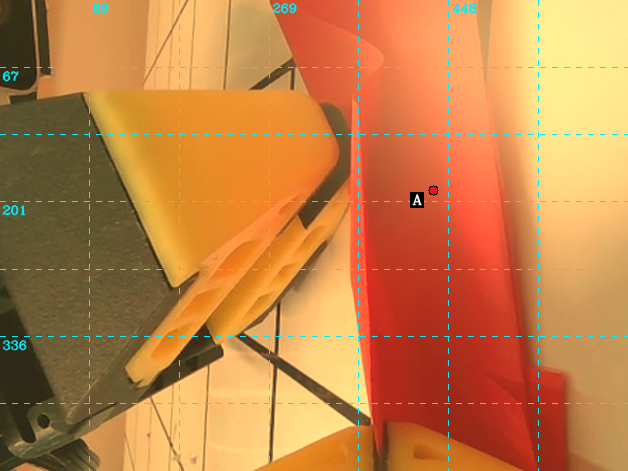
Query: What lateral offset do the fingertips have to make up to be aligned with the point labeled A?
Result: right by 0.9 centimeters
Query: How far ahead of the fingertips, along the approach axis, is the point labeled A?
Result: 2.9 centimeters
